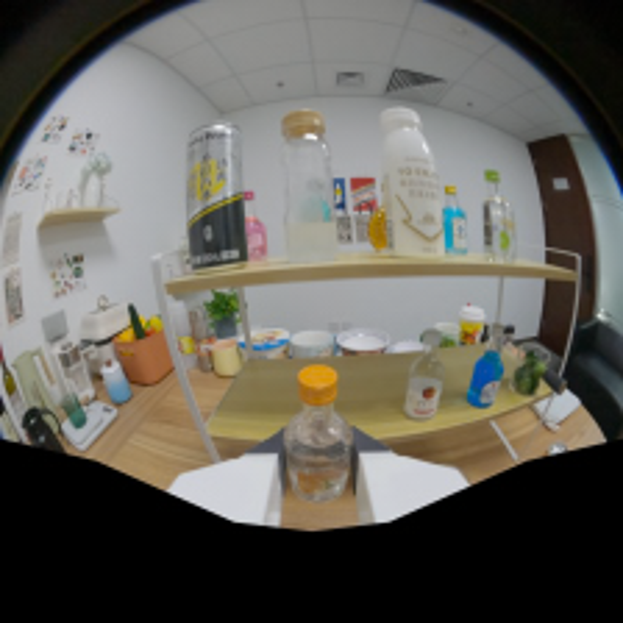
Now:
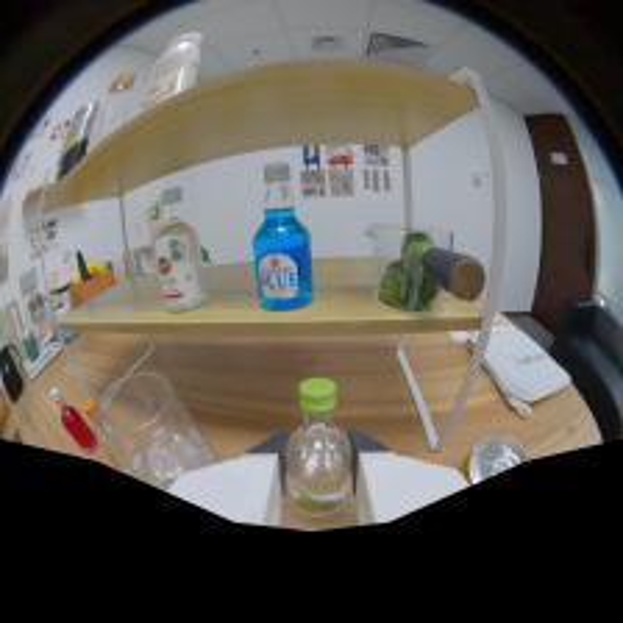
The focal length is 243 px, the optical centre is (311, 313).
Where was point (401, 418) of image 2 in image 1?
[495, 448]
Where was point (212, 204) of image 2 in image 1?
hidden
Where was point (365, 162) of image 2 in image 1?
hidden
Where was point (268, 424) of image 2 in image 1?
hidden
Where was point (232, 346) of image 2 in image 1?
hidden
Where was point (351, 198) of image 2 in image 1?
hidden
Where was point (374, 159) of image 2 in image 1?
hidden
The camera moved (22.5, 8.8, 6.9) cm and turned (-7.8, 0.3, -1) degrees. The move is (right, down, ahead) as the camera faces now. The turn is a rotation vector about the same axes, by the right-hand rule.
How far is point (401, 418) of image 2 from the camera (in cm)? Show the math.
Same point in image 1: (495, 448)
Lens distortion: too large to triangulate
Depth by eye ≈ 25.5 cm
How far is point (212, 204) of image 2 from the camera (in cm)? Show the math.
Same point in image 1: hidden, so can't triangulate
Depth by eye ≈ 181.0 cm
